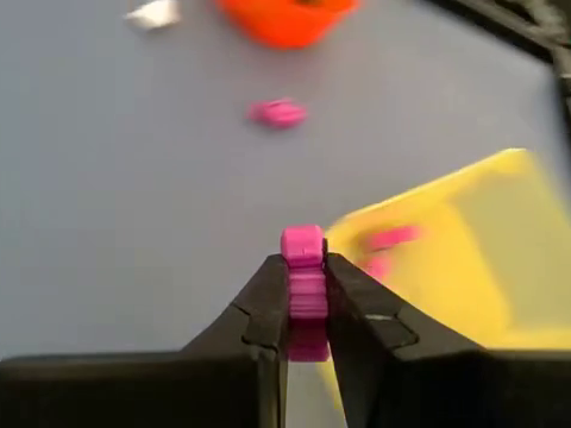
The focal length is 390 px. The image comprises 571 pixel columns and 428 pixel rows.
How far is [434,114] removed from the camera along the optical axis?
0.349m

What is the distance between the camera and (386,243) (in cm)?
25.4

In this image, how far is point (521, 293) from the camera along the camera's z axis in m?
0.292

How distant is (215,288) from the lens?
0.206 metres

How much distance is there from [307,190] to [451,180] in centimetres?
8.6

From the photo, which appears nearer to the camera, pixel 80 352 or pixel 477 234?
pixel 80 352

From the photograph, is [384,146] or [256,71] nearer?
[256,71]

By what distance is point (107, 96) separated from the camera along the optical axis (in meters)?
0.216

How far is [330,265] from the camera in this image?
97 millimetres

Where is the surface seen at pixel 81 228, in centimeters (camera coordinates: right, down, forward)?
(-10.0, 0.7, 18.6)

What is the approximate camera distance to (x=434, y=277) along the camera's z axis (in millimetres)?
278

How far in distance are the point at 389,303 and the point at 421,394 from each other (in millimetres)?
24

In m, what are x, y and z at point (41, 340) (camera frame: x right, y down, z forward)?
(-0.106, 0.055, 0.162)

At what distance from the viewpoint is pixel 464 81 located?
0.391m

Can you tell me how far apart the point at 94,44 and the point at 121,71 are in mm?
23

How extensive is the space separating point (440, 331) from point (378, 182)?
0.751 feet

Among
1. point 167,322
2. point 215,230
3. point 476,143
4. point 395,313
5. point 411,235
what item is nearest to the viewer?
point 395,313

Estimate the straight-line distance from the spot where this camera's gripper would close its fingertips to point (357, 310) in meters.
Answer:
0.035

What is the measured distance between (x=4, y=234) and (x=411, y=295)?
0.769ft

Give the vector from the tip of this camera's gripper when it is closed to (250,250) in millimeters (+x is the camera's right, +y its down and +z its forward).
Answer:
(-26, 2, 113)

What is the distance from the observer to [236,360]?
3.6cm

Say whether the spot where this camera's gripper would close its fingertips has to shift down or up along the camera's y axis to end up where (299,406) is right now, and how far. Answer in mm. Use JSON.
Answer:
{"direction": "down", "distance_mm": 82}

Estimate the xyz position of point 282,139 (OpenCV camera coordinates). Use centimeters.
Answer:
(-0.2, -5.0, 26.2)

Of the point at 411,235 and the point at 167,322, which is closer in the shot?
the point at 167,322

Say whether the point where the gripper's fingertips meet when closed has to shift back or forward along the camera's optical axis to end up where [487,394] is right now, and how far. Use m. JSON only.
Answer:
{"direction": "back", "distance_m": 0.070}

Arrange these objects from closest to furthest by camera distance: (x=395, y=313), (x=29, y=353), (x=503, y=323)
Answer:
(x=395, y=313) < (x=29, y=353) < (x=503, y=323)

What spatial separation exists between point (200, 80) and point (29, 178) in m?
0.119
